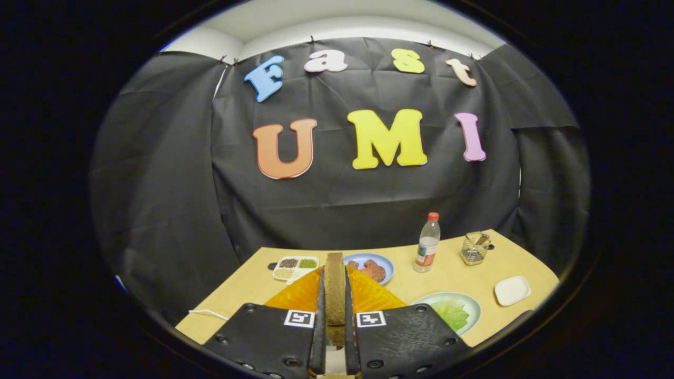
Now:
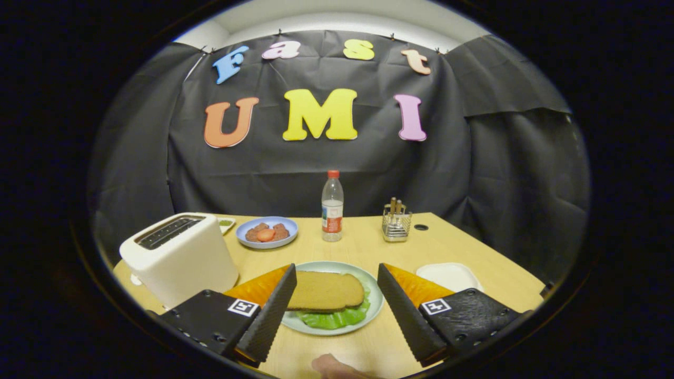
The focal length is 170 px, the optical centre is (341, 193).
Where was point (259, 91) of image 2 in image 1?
[315, 111]
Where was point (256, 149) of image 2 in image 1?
[323, 179]
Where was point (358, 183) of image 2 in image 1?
[431, 208]
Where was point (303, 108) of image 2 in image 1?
[370, 132]
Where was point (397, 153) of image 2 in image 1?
[463, 175]
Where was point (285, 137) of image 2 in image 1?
[355, 165]
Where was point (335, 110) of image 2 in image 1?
[403, 133]
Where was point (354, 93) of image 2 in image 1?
[419, 114]
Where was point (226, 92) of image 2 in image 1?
[273, 112]
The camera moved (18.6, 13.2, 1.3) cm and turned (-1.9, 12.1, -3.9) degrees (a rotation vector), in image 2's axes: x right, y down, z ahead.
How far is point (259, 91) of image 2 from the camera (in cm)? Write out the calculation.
Match in image 1: (315, 111)
Lens distortion: too large to triangulate
Depth ≈ 64.4 cm
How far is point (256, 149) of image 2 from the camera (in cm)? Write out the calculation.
Match in image 1: (323, 179)
Lens distortion: too large to triangulate
Depth ≈ 70.4 cm
